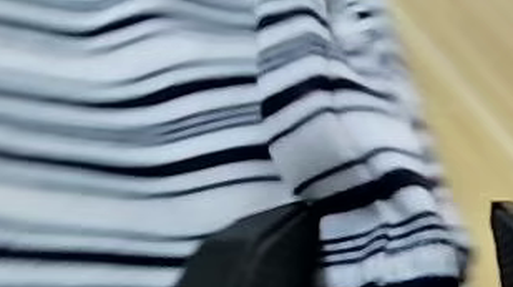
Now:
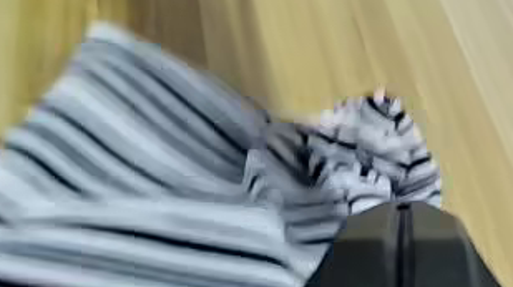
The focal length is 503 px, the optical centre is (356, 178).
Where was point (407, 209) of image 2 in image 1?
on the gripper
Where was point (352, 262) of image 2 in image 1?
on the gripper
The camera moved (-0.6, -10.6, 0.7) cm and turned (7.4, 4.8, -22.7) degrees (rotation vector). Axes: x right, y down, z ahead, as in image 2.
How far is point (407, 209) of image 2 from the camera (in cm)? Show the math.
Match in image 1: it moves with the camera, so can't triangulate
Depth ≈ 9.0 cm
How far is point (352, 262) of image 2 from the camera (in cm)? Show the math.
Match in image 1: it moves with the camera, so can't triangulate
Depth ≈ 7.4 cm
